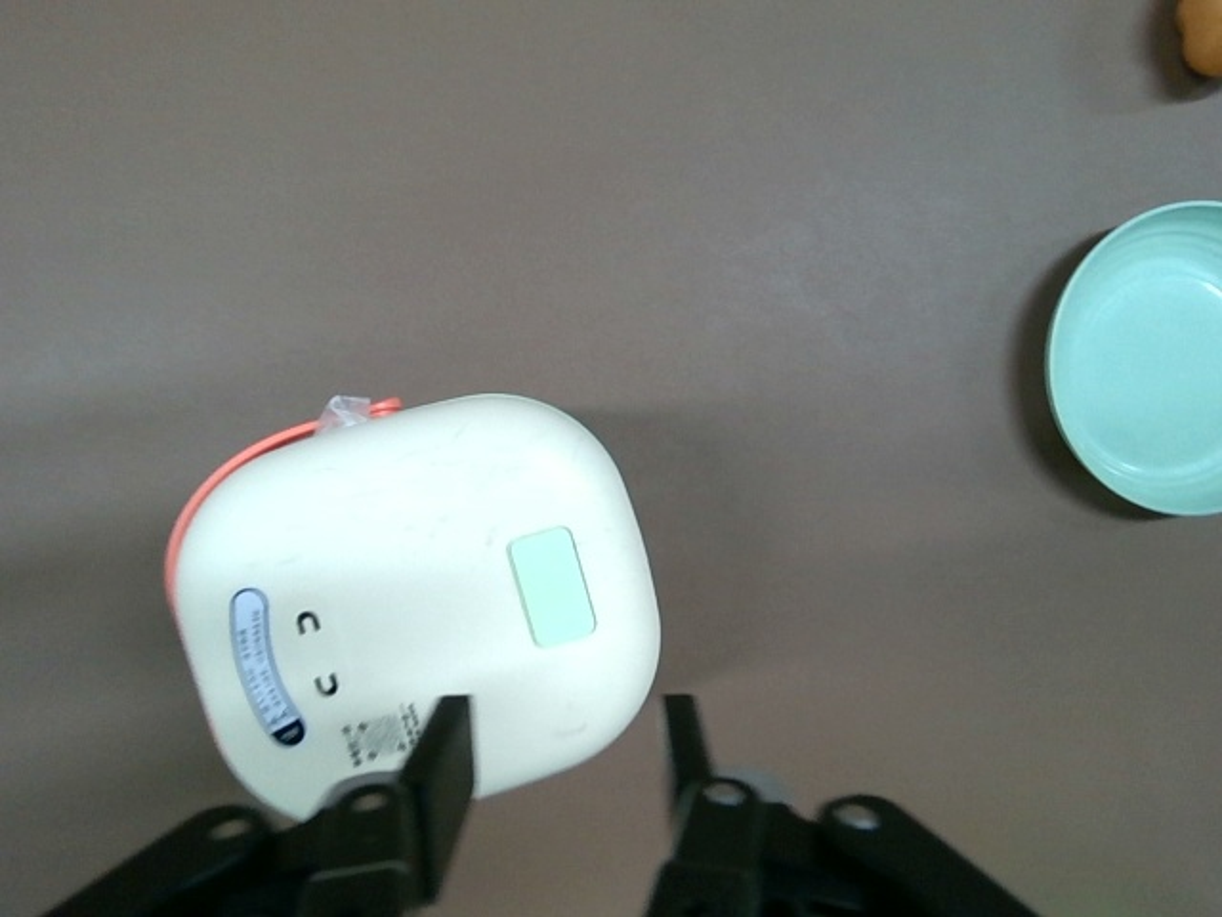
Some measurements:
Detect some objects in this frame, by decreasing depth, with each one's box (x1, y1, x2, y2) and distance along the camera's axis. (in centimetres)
1. mint green bowl: [1046, 201, 1222, 516]; 47.8 cm
2. white rounded plastic device: [166, 395, 659, 820]; 28.2 cm

